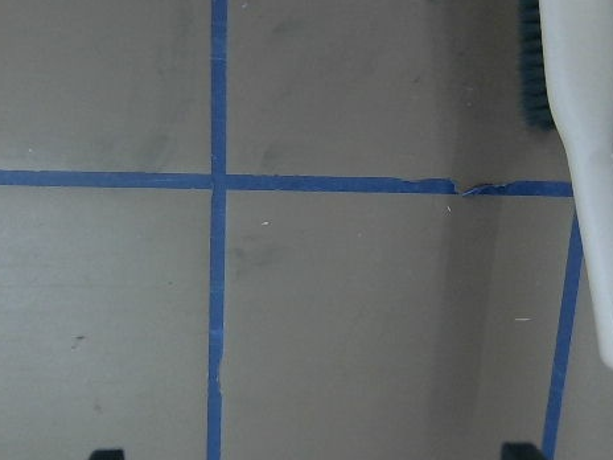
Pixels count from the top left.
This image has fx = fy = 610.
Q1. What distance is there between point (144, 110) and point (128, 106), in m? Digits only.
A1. 0.010

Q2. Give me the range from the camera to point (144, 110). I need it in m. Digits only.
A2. 0.385

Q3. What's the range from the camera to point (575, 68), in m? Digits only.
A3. 0.344

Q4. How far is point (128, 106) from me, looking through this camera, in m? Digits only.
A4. 0.384

